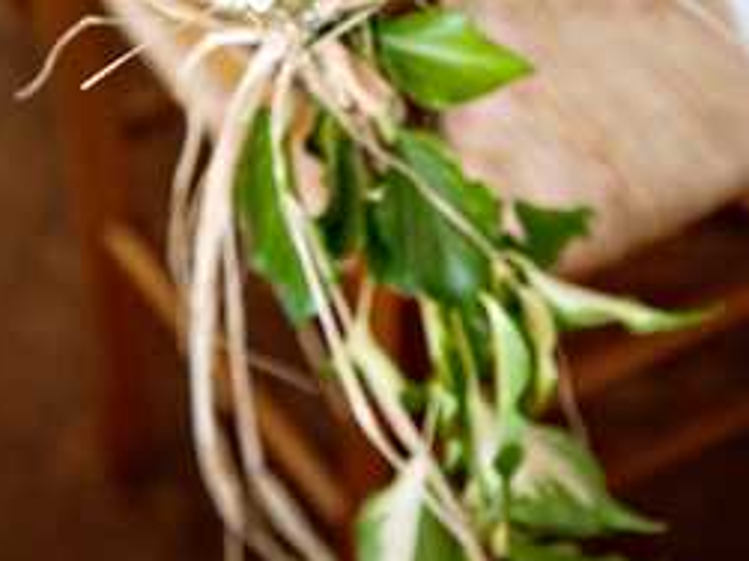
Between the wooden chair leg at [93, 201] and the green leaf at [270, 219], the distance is 0.295 metres.
